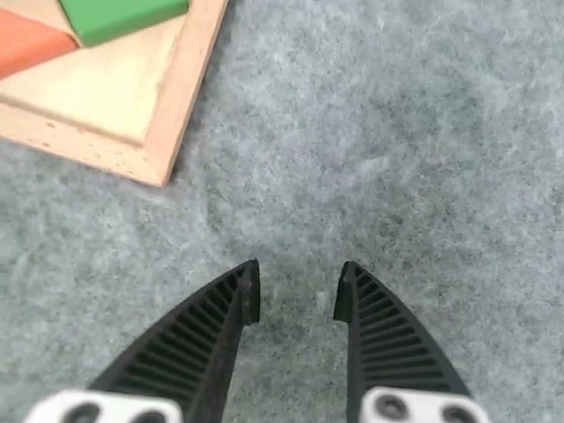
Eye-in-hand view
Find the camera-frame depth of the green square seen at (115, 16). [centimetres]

11.8

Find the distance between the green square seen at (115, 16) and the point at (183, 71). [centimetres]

2.4

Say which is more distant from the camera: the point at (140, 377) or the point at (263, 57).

point at (263, 57)

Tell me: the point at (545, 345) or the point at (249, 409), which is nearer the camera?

point at (249, 409)

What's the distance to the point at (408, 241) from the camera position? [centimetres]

14.4

